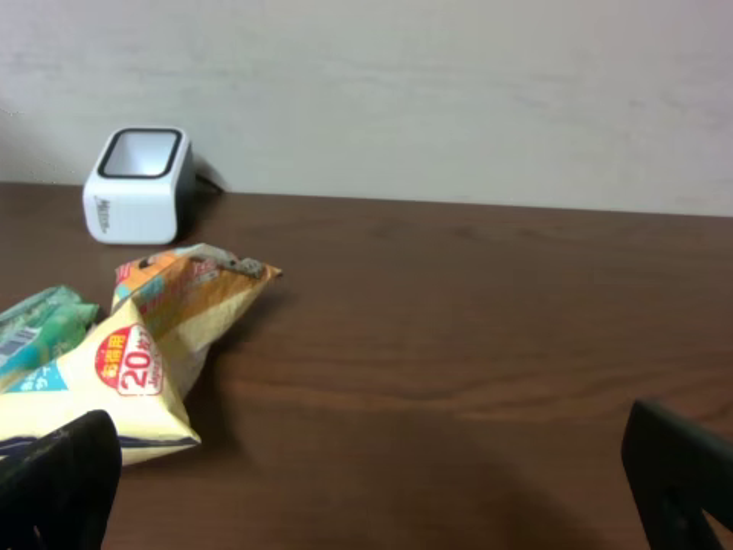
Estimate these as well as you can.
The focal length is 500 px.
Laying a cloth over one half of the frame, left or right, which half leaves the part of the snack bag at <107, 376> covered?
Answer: left
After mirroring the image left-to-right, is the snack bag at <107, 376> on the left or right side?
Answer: right
